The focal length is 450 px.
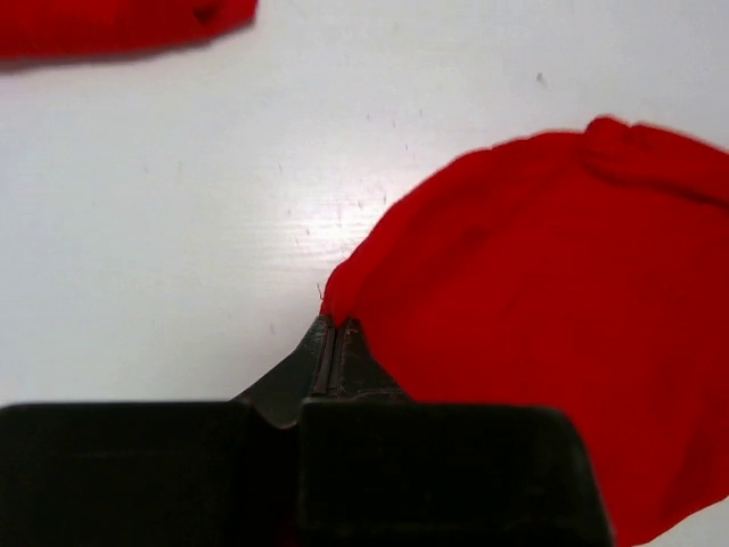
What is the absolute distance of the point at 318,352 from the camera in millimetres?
109

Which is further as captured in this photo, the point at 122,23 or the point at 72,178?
the point at 72,178

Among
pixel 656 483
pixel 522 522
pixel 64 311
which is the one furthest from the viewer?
pixel 64 311

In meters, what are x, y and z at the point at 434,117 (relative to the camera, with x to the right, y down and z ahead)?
(0.056, -0.113, 0.316)

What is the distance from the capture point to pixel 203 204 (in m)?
0.316

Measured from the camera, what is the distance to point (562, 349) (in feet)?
0.933

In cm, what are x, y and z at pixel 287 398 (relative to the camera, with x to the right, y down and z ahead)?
(-1.3, 2.2, 8.2)

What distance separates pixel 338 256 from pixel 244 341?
88 millimetres

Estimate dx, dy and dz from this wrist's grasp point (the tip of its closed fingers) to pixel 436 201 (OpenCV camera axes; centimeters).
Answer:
(5.4, -6.3, 11.8)

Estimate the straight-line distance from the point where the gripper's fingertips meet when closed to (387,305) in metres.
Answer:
0.119

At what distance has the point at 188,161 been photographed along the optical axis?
1.040 ft

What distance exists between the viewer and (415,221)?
0.263m

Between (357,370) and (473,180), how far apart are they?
20.6cm

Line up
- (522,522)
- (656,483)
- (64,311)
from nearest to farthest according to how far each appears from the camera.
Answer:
1. (522,522)
2. (656,483)
3. (64,311)

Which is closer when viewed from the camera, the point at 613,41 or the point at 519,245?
the point at 519,245

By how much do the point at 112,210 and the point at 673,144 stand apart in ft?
1.265

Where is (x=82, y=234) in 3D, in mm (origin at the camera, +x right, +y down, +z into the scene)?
(-195, -31, 317)

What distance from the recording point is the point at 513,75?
1.037 ft

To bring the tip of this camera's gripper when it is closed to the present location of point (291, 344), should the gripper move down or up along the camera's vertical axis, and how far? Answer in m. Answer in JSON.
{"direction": "down", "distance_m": 0.030}

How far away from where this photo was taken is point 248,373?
31.2cm

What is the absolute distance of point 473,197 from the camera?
10.82 inches

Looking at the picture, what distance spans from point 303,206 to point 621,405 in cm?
24.6

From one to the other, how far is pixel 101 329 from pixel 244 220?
0.418ft

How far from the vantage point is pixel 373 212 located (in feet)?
1.030

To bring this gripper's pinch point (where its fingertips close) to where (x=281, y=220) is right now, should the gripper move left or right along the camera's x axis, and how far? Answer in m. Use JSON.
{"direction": "left", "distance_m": 0.047}

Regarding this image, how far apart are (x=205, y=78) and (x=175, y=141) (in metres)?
0.051
